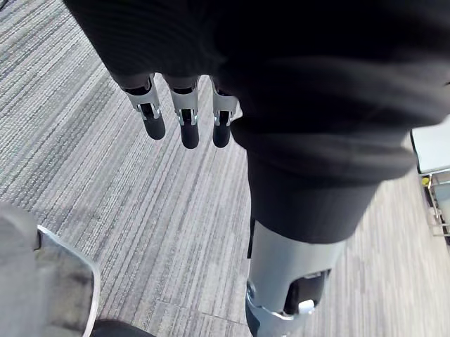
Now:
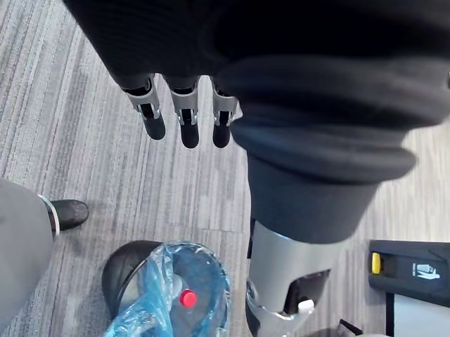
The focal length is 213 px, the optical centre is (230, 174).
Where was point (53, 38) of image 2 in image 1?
hidden
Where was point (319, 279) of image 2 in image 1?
on the gripper
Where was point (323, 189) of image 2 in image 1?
on the gripper
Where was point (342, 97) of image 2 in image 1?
on the gripper
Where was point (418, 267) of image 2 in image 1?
out of view
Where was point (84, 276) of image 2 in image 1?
out of view
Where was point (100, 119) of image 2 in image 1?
[115, 137]
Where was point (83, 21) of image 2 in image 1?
on the gripper
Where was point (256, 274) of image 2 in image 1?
on the gripper
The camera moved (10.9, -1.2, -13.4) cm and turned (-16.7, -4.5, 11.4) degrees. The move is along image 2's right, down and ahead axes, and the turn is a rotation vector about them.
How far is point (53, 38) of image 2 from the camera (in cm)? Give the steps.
Match in image 1: hidden, so can't triangulate
Depth by eye ~ 50.6 cm
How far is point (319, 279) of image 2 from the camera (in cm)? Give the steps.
Match in image 1: it moves with the camera, so can't triangulate
Depth by eye ~ 8.3 cm
